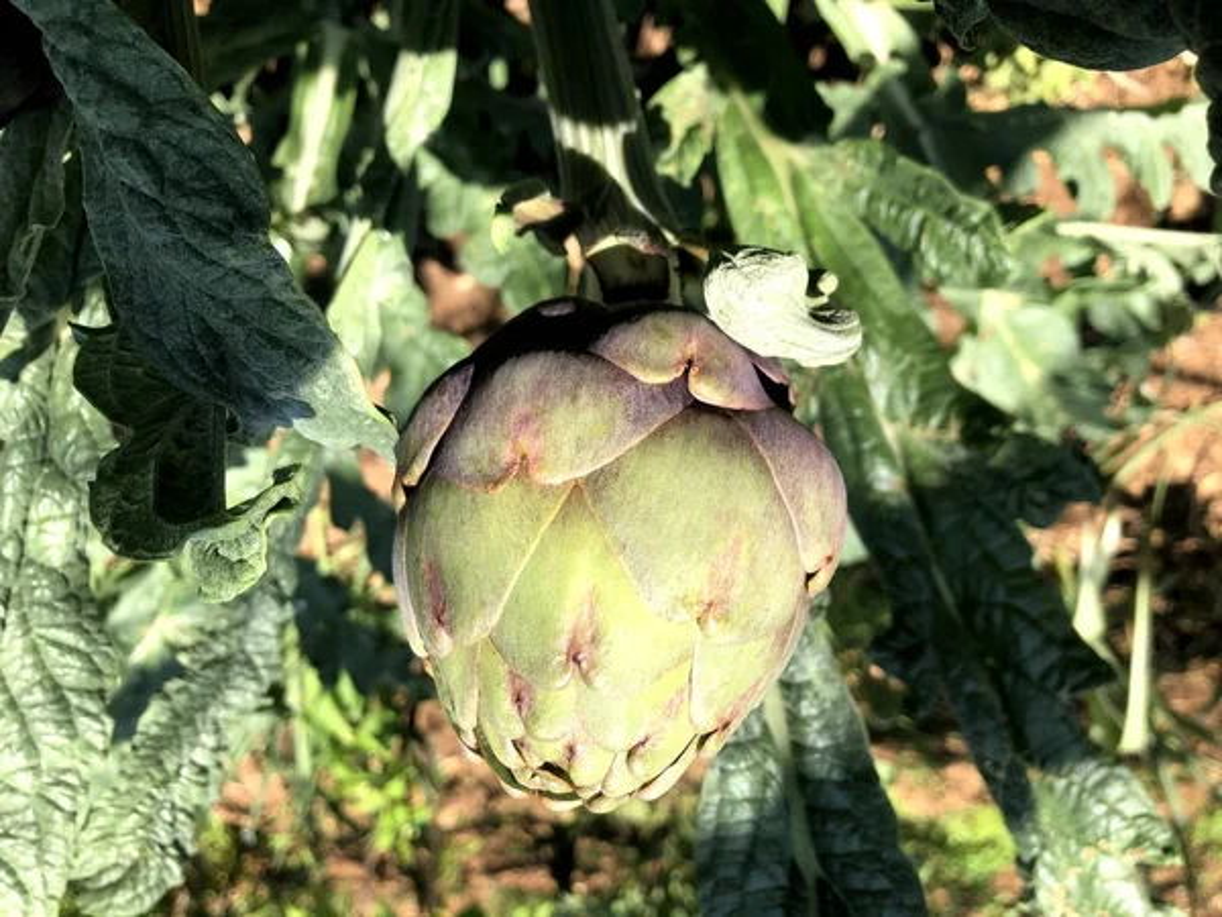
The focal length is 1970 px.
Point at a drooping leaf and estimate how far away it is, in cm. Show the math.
Pixel: (925, 494)
Endpoints: (748, 102), (1090, 909)
Apparent span = √((1090 - 748)² + (909 - 102)²) = 876 px
True span ≈ 27.0 cm
Distance = focal length × true span / apparent span = 1970 × 27.0 / 876 = 60.7 cm
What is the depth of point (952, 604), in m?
0.605
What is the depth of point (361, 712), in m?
0.827
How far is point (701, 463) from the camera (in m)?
0.440
